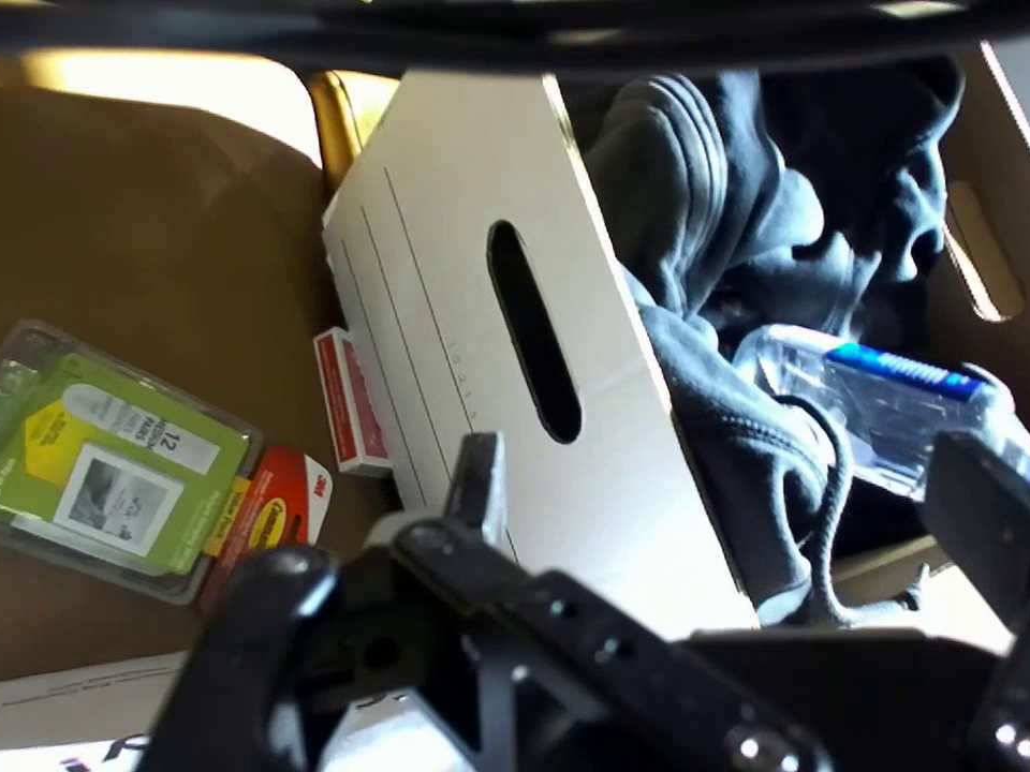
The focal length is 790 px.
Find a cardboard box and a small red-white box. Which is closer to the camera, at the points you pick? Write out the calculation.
Cardboard box: at (467, 167), depth: about 35.8 cm
Small red-white box: at (357, 438), depth: about 47.4 cm
Depths: 35.8 < 47.4
Closer to the camera: cardboard box
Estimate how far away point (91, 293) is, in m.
0.408
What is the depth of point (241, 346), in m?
0.452
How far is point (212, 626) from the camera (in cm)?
9.6
